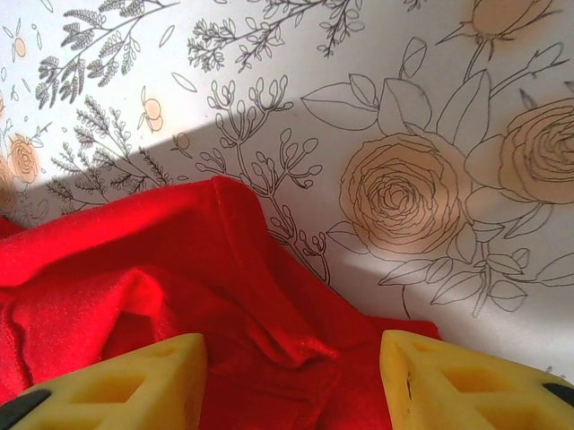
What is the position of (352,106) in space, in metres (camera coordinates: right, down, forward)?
(0.019, -0.033, 0.108)

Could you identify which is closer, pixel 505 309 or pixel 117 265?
pixel 505 309

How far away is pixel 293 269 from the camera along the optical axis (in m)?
0.129

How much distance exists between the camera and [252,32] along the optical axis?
117 millimetres

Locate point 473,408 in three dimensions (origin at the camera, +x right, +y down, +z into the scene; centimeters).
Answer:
(3.0, 3.2, 5.7)

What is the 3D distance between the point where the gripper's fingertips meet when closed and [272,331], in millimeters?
28

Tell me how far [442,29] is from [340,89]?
31 millimetres

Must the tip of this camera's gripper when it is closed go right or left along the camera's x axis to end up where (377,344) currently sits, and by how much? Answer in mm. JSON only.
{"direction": "right", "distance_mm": 28}

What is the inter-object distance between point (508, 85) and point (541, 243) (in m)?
0.043

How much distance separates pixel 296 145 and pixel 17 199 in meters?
0.210

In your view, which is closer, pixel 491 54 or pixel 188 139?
pixel 491 54

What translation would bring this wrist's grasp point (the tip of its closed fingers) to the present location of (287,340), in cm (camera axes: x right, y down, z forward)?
(-0.2, 0.7, 2.5)

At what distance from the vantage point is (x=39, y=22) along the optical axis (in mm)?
169

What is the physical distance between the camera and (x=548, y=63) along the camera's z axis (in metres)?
0.083

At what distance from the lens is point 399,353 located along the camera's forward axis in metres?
0.080

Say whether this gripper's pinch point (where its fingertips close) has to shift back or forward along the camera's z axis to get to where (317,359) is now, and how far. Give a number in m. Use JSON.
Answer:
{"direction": "forward", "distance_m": 0.027}

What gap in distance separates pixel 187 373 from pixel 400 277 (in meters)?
0.071

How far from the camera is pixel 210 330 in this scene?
121 mm

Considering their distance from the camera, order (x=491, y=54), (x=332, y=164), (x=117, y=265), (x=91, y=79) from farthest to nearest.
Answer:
(x=91, y=79) > (x=117, y=265) > (x=332, y=164) > (x=491, y=54)

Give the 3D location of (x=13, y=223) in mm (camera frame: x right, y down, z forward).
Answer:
(-189, 6, 237)

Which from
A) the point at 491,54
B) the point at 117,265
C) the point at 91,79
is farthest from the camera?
the point at 91,79

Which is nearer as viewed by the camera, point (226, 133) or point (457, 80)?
point (457, 80)

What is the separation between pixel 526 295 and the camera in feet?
0.322

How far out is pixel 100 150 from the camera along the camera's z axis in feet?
0.564

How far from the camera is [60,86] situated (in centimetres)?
17.4

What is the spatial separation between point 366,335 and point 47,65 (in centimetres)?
19.6

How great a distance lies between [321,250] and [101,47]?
13.1cm
